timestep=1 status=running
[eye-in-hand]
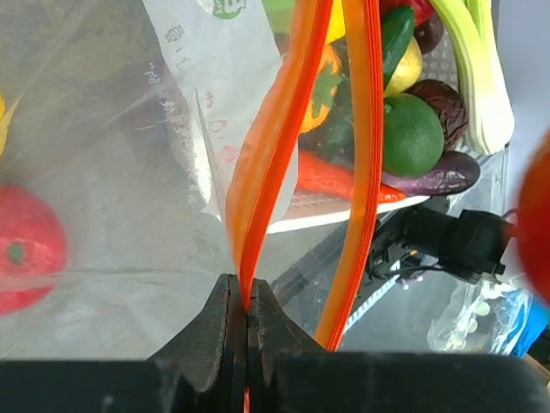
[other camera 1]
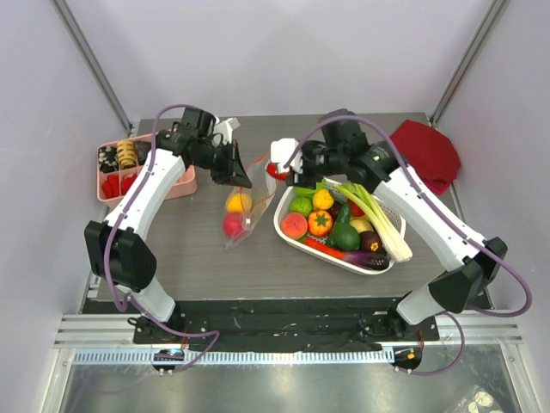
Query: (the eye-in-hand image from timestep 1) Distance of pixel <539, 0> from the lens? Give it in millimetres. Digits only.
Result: 668
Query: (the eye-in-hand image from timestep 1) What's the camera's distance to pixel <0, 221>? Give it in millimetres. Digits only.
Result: 281
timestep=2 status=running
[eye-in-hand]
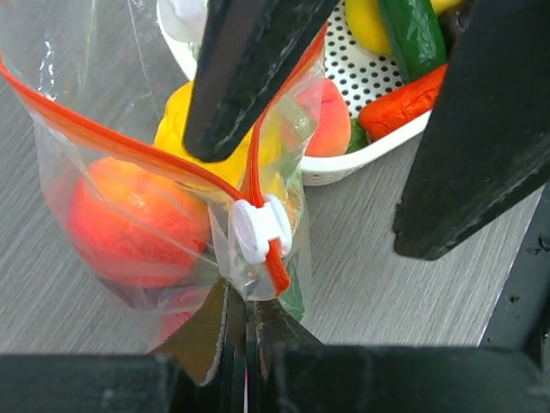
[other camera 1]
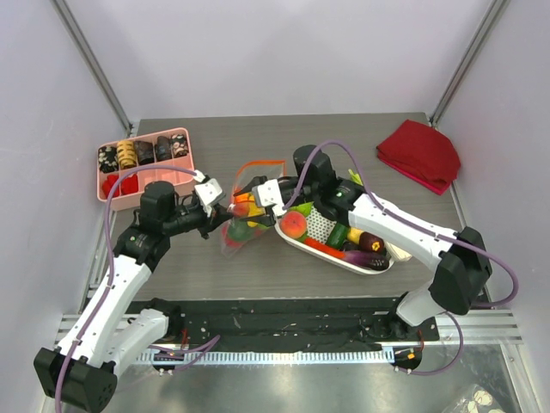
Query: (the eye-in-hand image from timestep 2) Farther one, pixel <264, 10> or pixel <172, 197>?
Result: pixel <172, 197>
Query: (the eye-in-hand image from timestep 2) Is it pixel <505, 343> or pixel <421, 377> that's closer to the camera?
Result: pixel <421, 377>
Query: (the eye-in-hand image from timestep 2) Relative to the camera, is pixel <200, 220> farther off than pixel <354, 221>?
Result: no
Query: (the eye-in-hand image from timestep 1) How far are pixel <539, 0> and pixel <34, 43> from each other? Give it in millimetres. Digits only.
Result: 691
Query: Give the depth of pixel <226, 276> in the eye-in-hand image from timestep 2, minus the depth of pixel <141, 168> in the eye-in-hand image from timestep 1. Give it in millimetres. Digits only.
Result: -216
